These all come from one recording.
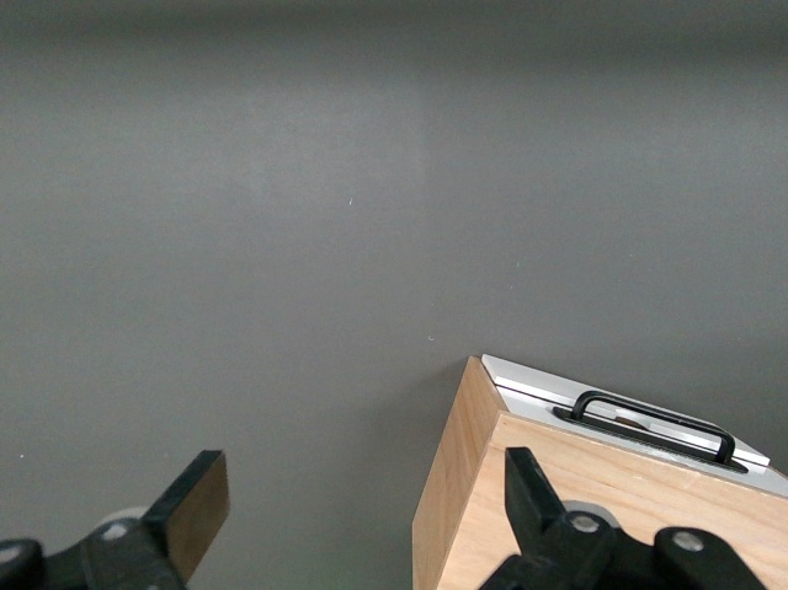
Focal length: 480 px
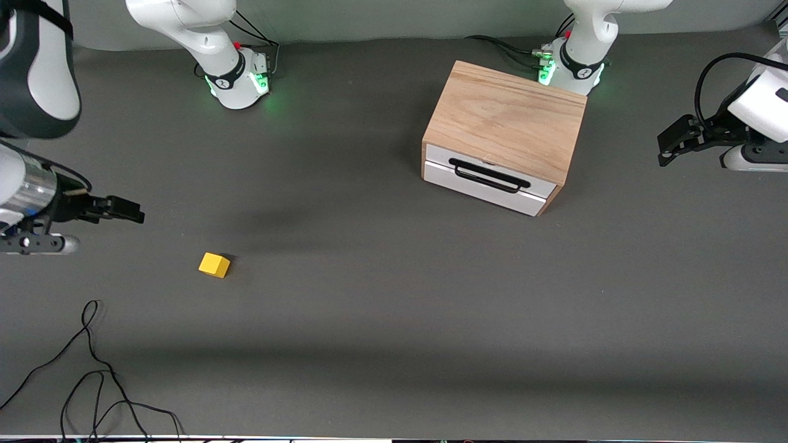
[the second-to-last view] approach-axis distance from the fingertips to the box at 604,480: 25.3 centimetres.
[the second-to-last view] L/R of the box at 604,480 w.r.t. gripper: Right.
